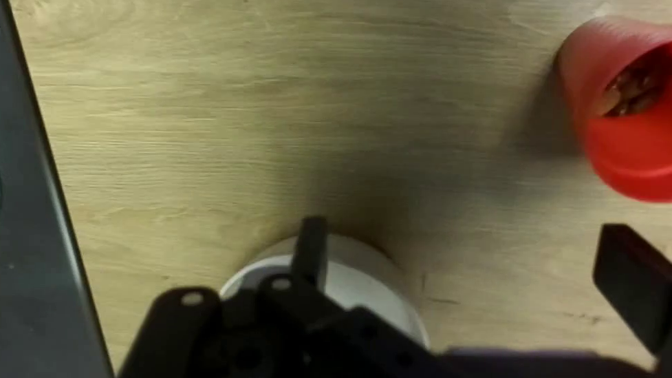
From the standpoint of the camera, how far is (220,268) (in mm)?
405

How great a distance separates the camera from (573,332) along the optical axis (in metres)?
0.375

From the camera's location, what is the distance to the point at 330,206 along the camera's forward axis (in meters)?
0.364

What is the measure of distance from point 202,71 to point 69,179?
0.480ft

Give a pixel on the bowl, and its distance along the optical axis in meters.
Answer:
(371, 290), 0.304 meters

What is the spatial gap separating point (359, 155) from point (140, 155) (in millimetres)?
160

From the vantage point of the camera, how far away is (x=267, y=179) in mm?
363

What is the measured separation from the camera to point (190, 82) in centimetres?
34.0

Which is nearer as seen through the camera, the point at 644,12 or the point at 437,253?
the point at 644,12

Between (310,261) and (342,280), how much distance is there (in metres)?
0.177

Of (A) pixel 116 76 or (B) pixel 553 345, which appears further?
(B) pixel 553 345

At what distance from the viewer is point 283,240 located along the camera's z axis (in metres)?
0.358

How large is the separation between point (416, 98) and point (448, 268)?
131mm

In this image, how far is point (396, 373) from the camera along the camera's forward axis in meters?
0.082

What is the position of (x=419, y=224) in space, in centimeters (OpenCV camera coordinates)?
(6.0, 2.6, 35.7)

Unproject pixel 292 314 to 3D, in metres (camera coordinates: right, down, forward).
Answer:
(-0.009, 0.026, 0.106)

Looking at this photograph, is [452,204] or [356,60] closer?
[356,60]

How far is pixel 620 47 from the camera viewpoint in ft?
0.694
